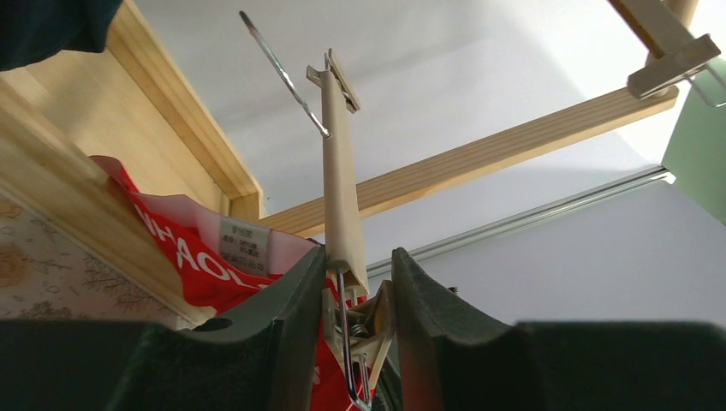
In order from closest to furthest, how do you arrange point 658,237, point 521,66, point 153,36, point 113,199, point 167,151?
point 113,199, point 153,36, point 167,151, point 521,66, point 658,237

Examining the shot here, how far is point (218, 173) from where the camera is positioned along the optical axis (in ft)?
1.696

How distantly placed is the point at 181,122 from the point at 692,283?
3.458 ft

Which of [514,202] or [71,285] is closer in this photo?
[71,285]

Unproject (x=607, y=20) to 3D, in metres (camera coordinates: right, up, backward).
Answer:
(0.411, 0.319, -0.614)

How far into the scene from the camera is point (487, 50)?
0.611 m

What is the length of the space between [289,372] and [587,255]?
3.291 feet

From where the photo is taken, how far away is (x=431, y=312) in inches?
3.31

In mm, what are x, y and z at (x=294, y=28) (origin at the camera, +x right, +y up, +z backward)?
(-99, 255, -519)

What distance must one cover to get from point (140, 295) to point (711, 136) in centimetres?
114.6

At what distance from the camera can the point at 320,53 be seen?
554 millimetres

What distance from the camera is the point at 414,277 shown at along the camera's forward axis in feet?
0.356

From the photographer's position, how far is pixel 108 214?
25.6 cm

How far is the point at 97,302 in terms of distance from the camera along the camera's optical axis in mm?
269

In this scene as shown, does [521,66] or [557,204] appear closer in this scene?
[521,66]

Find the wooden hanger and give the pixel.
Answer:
(341, 171)

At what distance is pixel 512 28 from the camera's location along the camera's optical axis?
59.1 cm

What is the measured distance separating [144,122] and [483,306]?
795 millimetres
